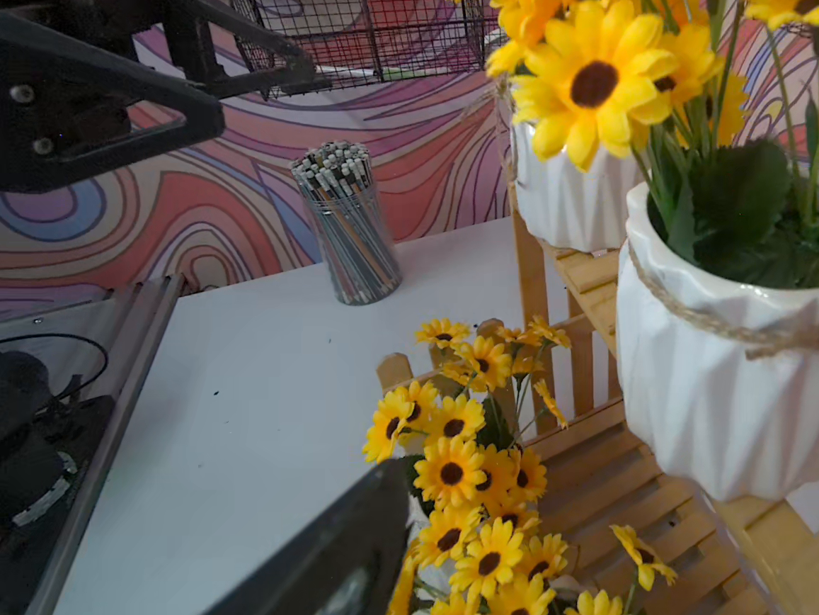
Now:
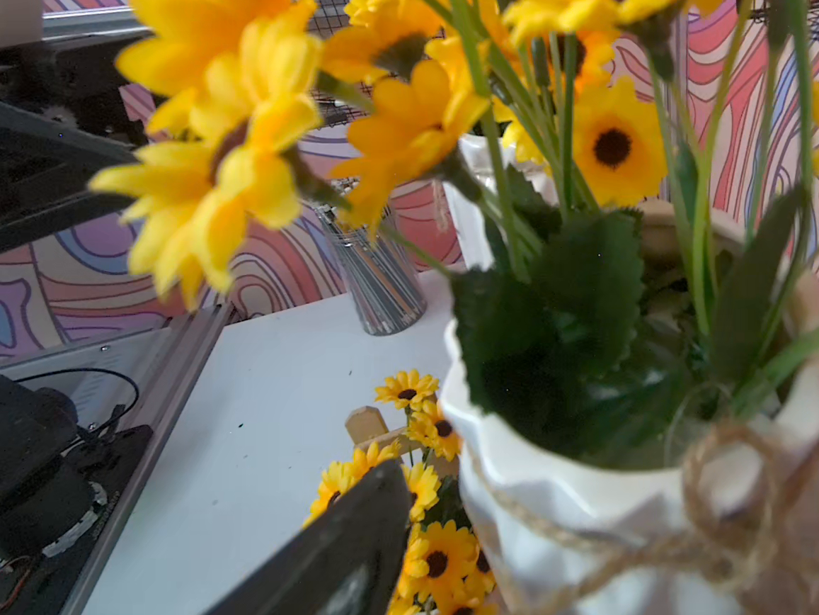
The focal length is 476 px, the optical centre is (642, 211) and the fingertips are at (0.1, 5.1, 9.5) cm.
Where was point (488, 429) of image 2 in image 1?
[696, 273]
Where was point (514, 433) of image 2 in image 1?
[714, 275]
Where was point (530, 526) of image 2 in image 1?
[719, 332]
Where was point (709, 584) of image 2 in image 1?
out of view
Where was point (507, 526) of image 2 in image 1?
[693, 339]
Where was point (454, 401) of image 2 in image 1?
[667, 270]
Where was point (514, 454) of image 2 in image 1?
[719, 284]
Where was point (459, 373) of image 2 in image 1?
[661, 244]
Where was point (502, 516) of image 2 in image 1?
[690, 332]
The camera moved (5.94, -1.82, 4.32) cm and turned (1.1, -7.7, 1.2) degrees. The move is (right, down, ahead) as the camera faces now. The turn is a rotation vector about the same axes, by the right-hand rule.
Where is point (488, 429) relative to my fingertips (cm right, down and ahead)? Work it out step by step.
Match in image 1: (696, 273)
Lens distortion: small
Corrected for the turn = (696, 273) rotated by (-1.1, 7.7, -1.2) degrees = (764, 282)
Shift in x = 764 - 488 = 276 px
Pixels from centre = 764 - 642 = 122 px
Depth = (focal length * move right - pixels from centre * move ahead) / shift = (476 * 5.94 - 122 * 4.32) / 276 = (2827.44 - 527.04) / 276 = 2300.4 / 276 = 8.3 cm
Right of the camera ~ -2.7 cm
Down from the camera ~ 3.6 cm
From the fingertips = (right, down, depth) - fingertips = (-2.7, 3.6, 8.3) - (0.1, 5.1, 9.5) = (-2.8, -1.5, -1.2) cm
Between the fingers? no
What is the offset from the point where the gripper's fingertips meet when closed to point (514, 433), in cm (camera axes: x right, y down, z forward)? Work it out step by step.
Match in image 1: (714, 275)
Lens distortion: small
Corrected for the turn = (714, 275) rotated by (-1.1, 7.7, -1.2) degrees = (783, 284)
Shift in x = 783 - 514 = 269 px
Pixels from centre = 783 - 642 = 141 px
Depth = (focal length * move right - pixels from centre * move ahead) / shift = (476 * 5.94 - 141 * 4.32) / 269 = (2827.44 - 609.12) / 269 = 2218.32 / 269 = 8.2 cm
Right of the camera ~ -2.2 cm
Down from the camera ~ 3.6 cm
From the fingertips = (right, down, depth) - fingertips = (-2.2, 3.6, 8.2) - (0.1, 5.1, 9.5) = (-2.3, -1.5, -1.3) cm
Between the fingers? no
